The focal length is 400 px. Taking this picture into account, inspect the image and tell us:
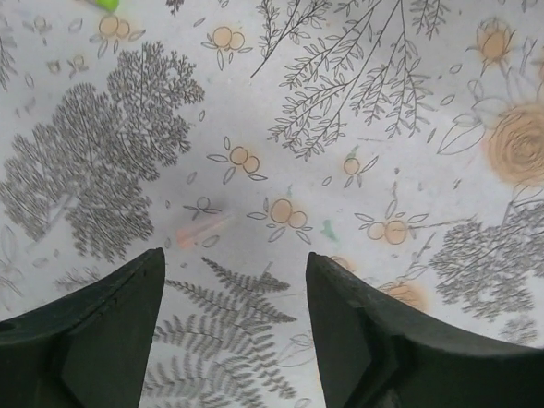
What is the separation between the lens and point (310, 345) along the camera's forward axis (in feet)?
0.721

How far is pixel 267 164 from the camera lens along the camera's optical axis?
0.210 m

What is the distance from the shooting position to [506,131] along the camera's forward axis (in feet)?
0.690

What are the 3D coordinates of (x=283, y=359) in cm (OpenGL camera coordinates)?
(0.6, -8.7, -22.0)

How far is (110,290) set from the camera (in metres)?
0.098

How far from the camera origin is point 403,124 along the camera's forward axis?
20.9 centimetres

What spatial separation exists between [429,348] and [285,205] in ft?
0.496

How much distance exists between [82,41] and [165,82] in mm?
49

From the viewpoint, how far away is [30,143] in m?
0.206

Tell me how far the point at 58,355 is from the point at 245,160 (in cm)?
15.5

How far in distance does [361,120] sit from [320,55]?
0.127 feet

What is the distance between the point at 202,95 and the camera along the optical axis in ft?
0.675

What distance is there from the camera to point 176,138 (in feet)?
0.682

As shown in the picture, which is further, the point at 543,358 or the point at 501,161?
the point at 501,161

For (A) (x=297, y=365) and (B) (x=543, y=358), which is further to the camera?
(A) (x=297, y=365)

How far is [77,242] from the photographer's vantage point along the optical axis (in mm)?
212

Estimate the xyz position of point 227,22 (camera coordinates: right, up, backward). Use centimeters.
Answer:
(-2.3, 9.2, -20.3)

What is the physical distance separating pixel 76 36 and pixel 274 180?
129 millimetres

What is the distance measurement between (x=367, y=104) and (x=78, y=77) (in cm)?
15.2

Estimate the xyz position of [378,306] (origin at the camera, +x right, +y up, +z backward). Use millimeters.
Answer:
(24, -24, -94)
